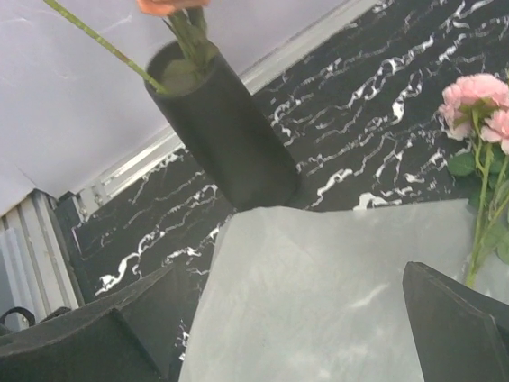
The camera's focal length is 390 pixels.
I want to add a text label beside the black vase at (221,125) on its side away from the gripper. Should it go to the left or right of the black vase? left
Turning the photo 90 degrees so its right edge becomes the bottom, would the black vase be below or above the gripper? above
